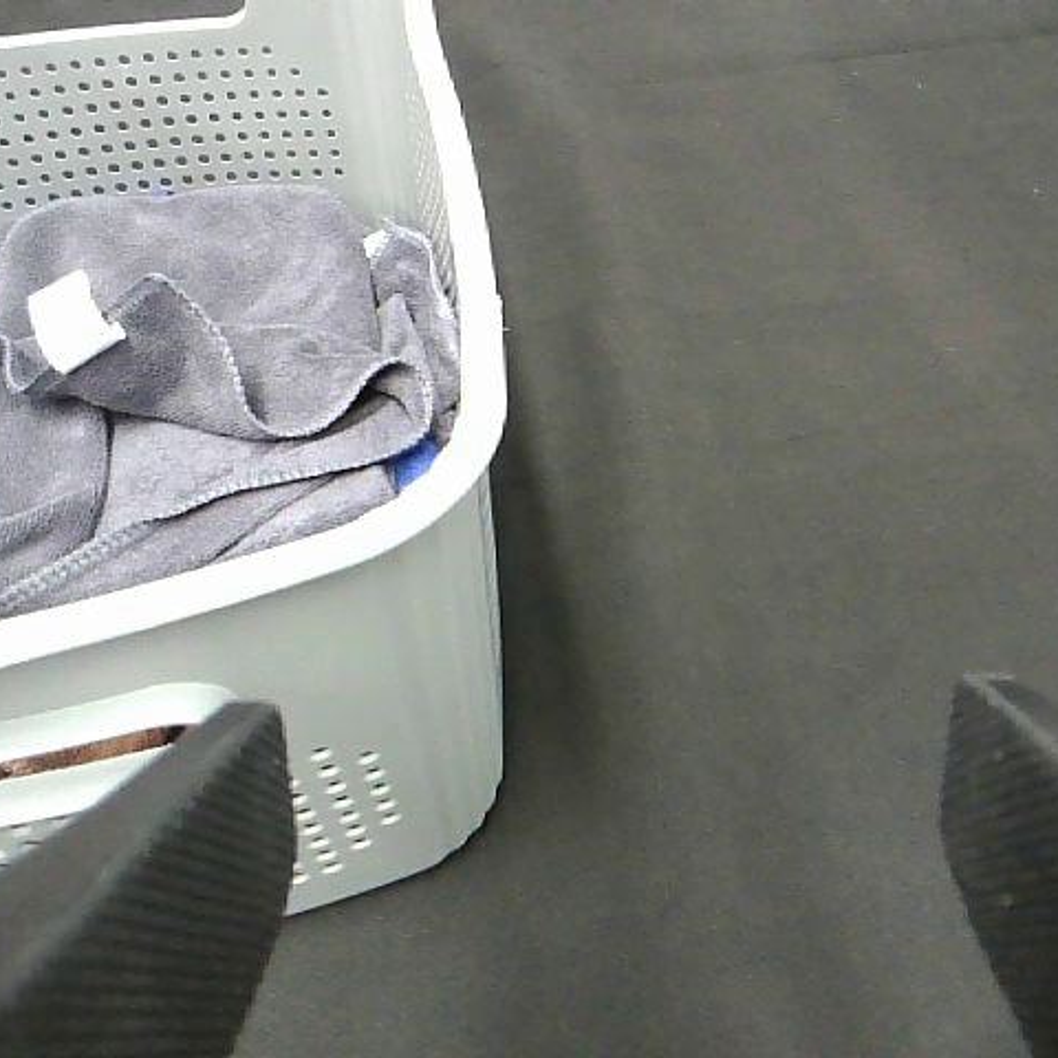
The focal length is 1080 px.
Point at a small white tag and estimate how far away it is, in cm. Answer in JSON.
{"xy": [73, 331], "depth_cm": 37.2}
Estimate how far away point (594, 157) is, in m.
0.644
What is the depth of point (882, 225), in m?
0.600
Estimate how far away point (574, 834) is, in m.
0.371
